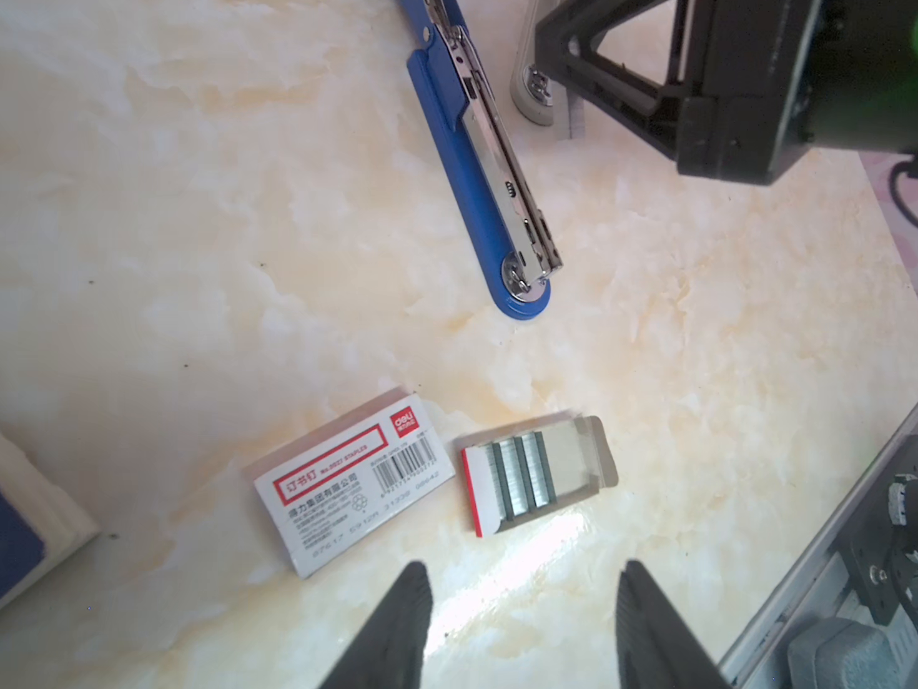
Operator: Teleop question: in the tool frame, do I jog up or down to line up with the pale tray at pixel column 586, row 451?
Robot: Down
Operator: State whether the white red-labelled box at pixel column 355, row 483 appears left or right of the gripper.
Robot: Left
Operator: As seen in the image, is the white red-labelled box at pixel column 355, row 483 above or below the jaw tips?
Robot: Above
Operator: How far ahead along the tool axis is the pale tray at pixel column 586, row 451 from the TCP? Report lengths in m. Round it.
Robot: 0.13m
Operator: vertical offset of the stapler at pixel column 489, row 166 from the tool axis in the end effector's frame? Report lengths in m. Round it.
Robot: 0.07m up
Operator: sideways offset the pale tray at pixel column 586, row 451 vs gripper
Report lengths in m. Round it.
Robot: 0.04m to the right
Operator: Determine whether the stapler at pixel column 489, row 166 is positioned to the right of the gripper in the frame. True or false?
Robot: False
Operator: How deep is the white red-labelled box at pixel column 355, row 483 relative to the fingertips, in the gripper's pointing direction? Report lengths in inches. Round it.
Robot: 3in
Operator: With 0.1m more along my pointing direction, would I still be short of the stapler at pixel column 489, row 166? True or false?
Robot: True
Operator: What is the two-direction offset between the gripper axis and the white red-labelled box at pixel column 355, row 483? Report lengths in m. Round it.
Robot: 0.07m to the left, 0.04m down
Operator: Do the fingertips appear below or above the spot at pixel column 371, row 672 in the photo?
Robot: Above
